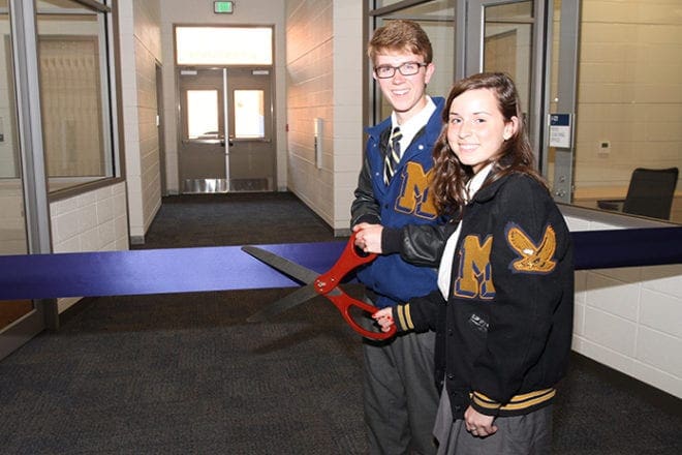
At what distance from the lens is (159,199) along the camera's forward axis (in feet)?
33.3

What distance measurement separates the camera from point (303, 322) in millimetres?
4547

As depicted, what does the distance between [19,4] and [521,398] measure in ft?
12.1

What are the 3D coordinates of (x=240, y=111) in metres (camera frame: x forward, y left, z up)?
(12.06, 1.75, 2.02)

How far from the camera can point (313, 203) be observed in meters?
9.36

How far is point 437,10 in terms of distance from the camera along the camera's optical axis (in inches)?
221

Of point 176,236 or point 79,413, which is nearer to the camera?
point 79,413

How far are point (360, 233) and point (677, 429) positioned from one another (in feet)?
6.79

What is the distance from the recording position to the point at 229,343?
415cm

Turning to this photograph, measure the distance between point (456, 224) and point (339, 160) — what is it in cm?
604

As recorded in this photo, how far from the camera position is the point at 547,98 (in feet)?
12.5

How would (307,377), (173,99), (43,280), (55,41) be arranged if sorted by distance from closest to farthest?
(43,280) < (307,377) < (55,41) < (173,99)

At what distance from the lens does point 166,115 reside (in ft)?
38.5

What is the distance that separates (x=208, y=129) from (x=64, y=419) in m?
9.39

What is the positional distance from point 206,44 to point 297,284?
1042 centimetres

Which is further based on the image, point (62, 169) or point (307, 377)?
point (62, 169)

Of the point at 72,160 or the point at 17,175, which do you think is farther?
the point at 72,160

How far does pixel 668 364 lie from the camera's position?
126 inches

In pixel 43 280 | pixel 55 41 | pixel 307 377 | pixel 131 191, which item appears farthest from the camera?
pixel 131 191

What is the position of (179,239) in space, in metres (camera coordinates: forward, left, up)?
(7.62, 1.77, -0.13)

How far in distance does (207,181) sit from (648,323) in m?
9.80

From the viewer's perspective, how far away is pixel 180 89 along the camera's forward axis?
464 inches

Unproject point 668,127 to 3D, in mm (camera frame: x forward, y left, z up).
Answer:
(3223, -1516, 462)
